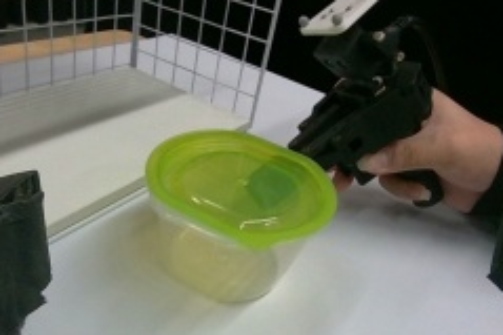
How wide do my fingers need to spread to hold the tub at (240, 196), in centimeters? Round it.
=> The tub at (240, 196): about 10 cm.
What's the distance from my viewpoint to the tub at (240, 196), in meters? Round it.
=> Looks like 0.28 m.
